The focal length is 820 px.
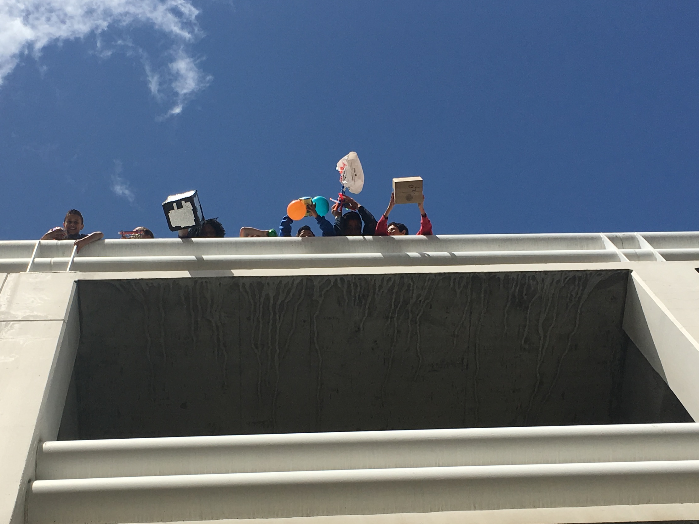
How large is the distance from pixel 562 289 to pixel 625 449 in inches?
117

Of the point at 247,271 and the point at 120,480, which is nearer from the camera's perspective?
the point at 120,480

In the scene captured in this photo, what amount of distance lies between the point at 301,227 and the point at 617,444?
4524 mm

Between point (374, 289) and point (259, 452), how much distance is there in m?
3.26

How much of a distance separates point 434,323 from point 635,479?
346cm

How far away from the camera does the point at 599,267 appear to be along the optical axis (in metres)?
9.16

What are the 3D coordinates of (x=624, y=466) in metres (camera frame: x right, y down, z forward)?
(2.00, 1.50, 5.98)

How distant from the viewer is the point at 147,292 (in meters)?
8.59

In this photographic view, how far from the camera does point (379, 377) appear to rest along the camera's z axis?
9.16m

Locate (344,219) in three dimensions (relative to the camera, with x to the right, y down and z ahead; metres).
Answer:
(-0.06, -0.50, 9.78)

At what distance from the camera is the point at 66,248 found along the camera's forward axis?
29.0ft

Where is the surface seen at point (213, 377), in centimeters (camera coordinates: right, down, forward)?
(-151, 129, 895)

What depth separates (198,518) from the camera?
18.1 feet

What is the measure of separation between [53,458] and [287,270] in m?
3.62

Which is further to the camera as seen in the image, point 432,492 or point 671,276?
point 671,276

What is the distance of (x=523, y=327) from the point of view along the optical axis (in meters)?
9.20

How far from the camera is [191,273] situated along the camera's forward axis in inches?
343

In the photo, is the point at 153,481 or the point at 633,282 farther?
the point at 633,282

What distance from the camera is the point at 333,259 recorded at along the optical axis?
9.21 m

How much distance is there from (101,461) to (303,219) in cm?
452

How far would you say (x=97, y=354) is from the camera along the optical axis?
8675 mm
